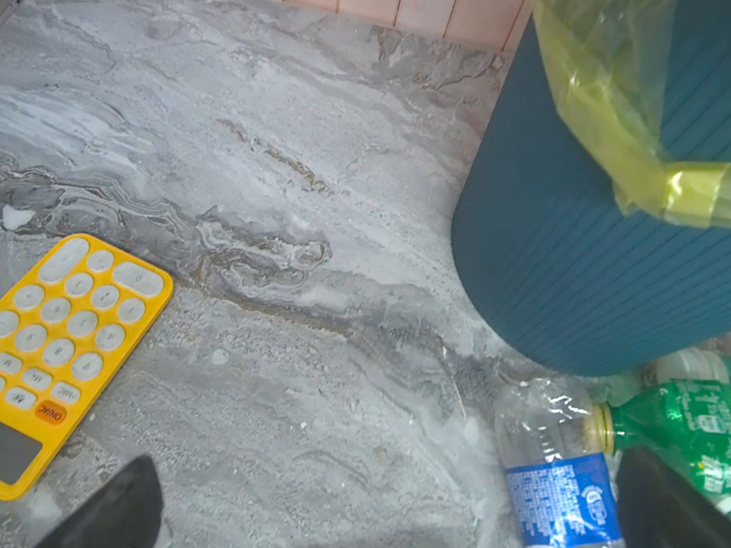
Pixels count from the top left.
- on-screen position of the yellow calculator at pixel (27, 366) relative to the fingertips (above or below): above
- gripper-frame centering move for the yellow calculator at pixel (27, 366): left by 21.1cm and down by 11.1cm
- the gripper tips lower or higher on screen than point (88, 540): higher
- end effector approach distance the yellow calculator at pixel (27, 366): 14.8cm
